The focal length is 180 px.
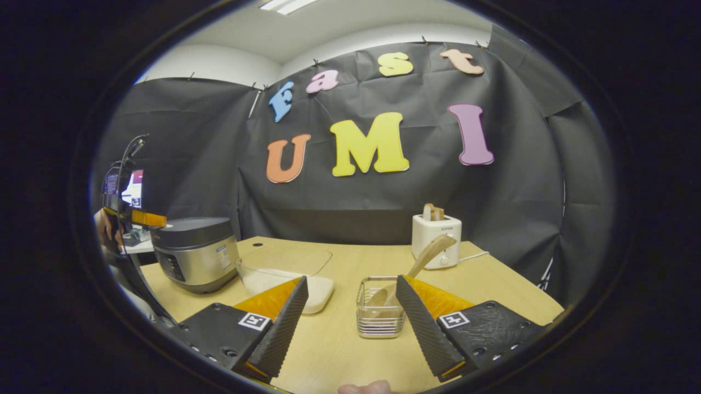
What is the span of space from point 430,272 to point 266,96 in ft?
5.50

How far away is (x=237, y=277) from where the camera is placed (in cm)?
43.1

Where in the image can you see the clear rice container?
(287, 277)

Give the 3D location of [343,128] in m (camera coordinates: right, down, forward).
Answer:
(-0.025, -0.476, 0.801)

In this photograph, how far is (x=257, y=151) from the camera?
1.08 metres

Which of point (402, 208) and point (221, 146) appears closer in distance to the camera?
point (402, 208)

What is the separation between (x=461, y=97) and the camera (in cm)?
50.5

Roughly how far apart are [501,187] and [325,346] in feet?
2.62

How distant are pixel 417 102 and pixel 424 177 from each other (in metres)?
0.40

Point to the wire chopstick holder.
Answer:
(381,312)

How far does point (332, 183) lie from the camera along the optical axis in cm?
85.0

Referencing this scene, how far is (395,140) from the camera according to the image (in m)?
0.69

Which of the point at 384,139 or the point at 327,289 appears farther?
the point at 384,139

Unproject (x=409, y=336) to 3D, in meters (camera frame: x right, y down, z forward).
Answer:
(0.104, 0.240, 0.223)

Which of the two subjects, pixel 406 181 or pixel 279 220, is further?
pixel 279 220

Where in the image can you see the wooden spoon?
[419, 263]

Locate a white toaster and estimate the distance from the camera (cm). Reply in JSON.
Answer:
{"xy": [425, 232], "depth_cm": 48.5}

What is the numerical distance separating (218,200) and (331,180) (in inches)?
33.60

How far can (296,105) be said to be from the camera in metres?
0.95

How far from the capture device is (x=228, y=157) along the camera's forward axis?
1056mm

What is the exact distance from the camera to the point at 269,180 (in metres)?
1.04
